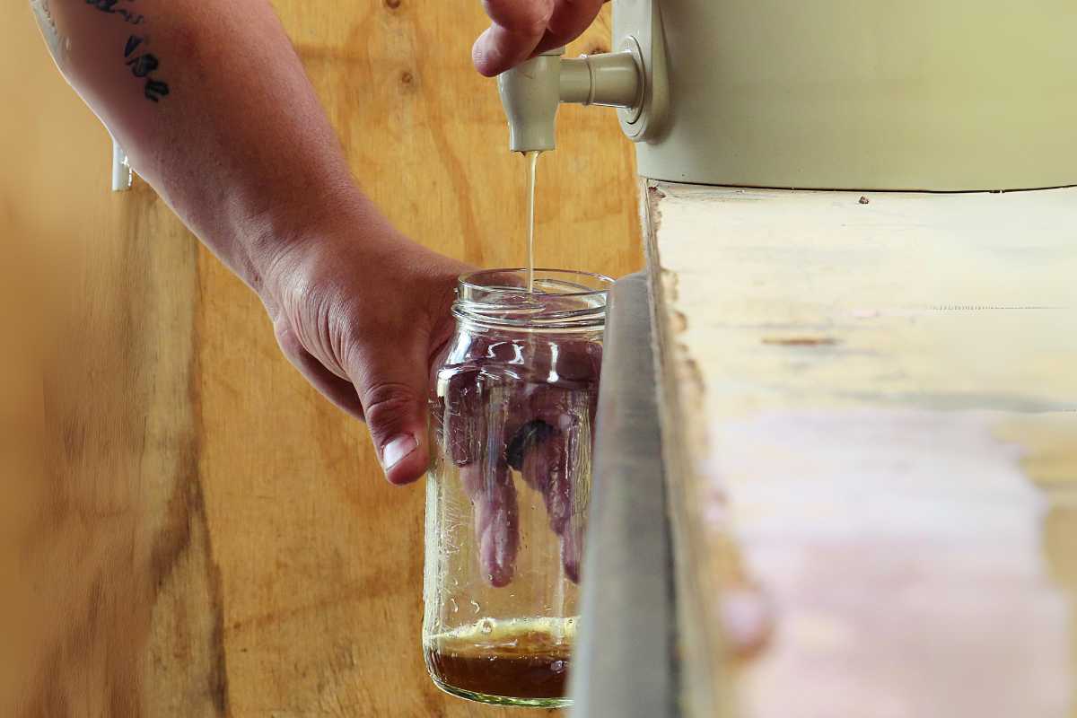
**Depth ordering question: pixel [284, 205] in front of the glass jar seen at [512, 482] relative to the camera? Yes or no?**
No

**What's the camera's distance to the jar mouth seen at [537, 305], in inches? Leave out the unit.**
25.7

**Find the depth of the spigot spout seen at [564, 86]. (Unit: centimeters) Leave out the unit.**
70.9

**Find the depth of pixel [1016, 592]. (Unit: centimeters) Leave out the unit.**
32.8

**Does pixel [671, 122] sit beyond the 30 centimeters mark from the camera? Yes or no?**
Yes

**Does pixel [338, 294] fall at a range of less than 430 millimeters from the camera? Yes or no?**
No

